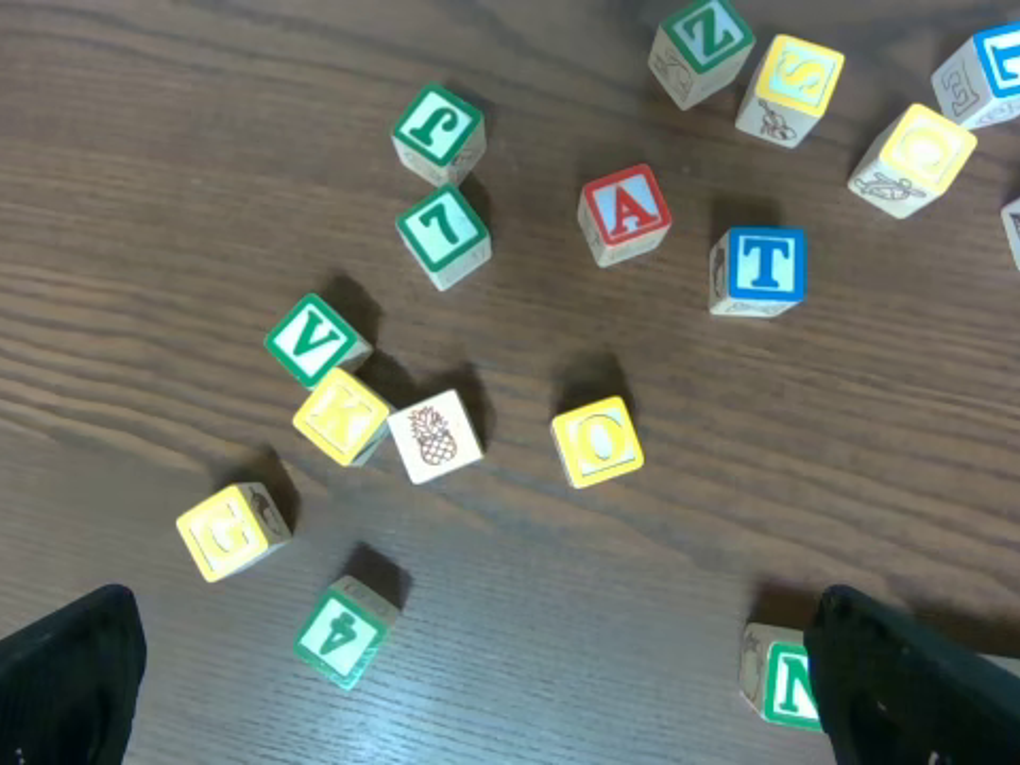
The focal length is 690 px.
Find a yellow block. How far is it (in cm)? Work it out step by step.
Pixel: (800, 64)
Opposite edges: (764, 63), (834, 87)
Span in pixels = sqrt((834 - 764)^2 + (87 - 63)^2) = 74 px
Physical span ≈ 3.0 cm
Depth = focal length * physical span / span in pixels = 690 * 3.0 / 74 = 28.0 cm
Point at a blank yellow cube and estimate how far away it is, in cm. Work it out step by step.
Pixel: (234, 530)
Opposite edges: (214, 496), (252, 563)
Span in pixels = sqrt((252 - 214)^2 + (563 - 496)^2) = 77 px
Physical span ≈ 3.1 cm
Depth = focal length * physical span / span in pixels = 690 * 3.1 / 77 = 27.8 cm
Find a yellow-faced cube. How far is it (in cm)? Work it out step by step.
Pixel: (593, 432)
Opposite edges: (585, 406), (609, 478)
Span in pixels = sqrt((609 - 585)^2 + (478 - 406)^2) = 76 px
Physical span ≈ 3.0 cm
Depth = focal length * physical span / span in pixels = 690 * 3.0 / 76 = 27.2 cm
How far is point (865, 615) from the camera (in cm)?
8.1
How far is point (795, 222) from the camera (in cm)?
30.9
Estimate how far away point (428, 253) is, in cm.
28.9
